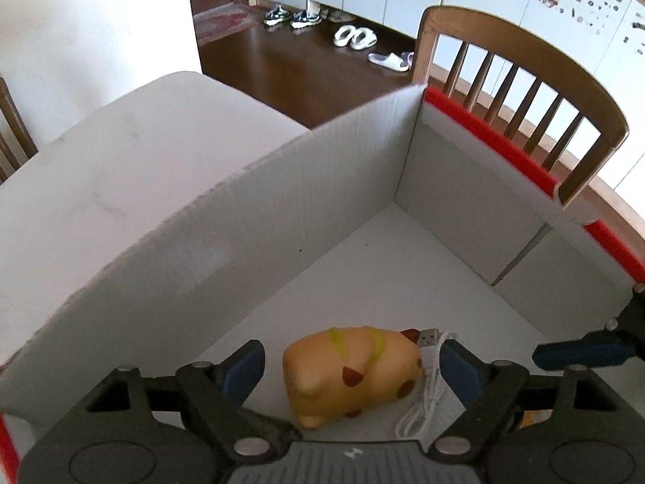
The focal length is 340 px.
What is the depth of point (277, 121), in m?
0.300
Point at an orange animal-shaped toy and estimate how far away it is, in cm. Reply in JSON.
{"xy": [339, 372], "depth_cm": 15.3}
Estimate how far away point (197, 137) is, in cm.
28.2
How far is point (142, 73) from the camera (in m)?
0.781
